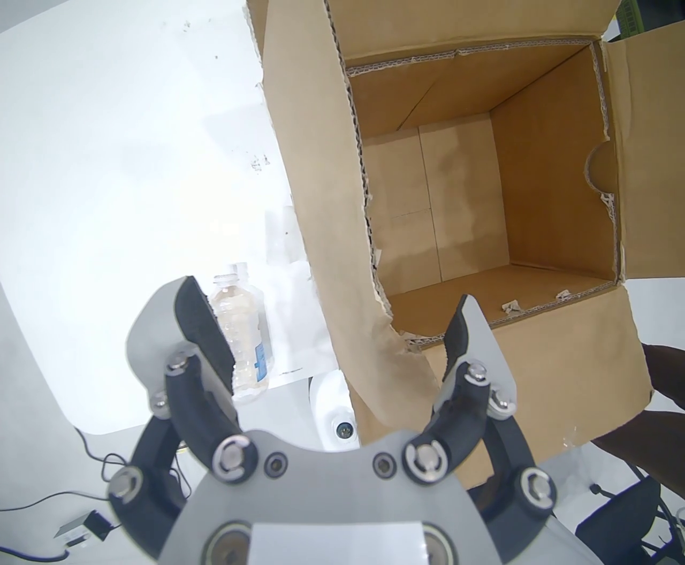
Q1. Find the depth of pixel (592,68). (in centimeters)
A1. 21.0 centimeters.

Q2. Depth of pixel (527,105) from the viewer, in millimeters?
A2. 293 millimeters.

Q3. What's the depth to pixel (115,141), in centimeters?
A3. 31.3 centimeters.

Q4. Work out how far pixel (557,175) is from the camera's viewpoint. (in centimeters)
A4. 27.9 centimeters.

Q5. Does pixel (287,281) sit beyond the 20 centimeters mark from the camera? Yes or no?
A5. Yes.

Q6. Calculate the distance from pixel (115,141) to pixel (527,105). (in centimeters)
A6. 52.4 centimeters.

